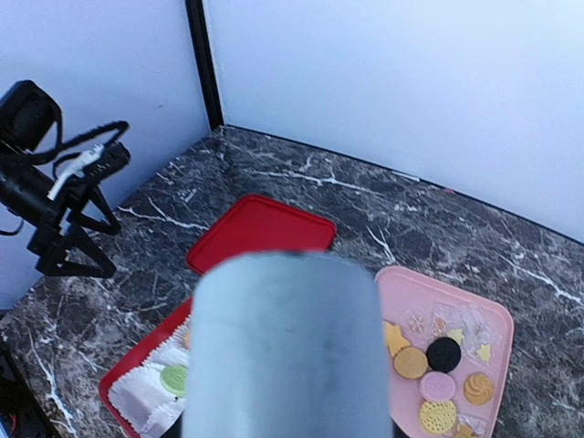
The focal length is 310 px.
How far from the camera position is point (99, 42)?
464 mm

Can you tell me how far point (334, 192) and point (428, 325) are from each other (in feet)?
0.96

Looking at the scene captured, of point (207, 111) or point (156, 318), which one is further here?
point (207, 111)

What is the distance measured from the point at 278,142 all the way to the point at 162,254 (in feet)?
1.20

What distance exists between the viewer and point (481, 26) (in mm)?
358

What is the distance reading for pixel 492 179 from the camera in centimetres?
51.0

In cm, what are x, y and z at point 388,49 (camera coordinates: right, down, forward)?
(18.5, -30.0, 47.6)

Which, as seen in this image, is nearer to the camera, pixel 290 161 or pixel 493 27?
pixel 493 27

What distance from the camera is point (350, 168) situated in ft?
2.03

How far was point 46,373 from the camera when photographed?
0.33 m

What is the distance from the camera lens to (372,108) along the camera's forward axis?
571 millimetres

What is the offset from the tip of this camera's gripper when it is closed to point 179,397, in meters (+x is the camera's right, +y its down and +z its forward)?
(-0.121, 0.154, 0.215)

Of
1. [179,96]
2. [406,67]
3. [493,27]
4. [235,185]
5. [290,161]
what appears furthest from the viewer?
[179,96]

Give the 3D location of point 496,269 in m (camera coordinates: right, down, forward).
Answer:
(0.343, 0.080, 0.419)

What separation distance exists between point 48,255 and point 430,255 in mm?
506

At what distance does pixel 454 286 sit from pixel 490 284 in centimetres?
7.7

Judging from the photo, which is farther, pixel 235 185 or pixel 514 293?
pixel 235 185

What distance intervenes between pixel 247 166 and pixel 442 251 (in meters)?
0.41

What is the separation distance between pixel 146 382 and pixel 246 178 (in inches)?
16.43

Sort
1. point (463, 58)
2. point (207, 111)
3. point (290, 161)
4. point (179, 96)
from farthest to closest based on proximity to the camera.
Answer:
point (207, 111), point (179, 96), point (290, 161), point (463, 58)

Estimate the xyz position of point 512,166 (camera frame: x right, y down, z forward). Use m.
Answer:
(0.425, -0.099, 0.469)

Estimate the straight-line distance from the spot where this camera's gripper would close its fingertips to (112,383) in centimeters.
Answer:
31.6

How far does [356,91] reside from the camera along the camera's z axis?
56.6 centimetres

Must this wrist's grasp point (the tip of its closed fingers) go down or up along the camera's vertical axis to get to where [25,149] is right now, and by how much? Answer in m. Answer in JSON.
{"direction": "up", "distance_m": 0.129}

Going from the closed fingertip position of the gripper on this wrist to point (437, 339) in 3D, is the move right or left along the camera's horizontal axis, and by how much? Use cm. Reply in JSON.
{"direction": "right", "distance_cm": 19.3}

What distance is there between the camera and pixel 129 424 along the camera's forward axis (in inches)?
10.61

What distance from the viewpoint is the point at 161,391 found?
1.050ft
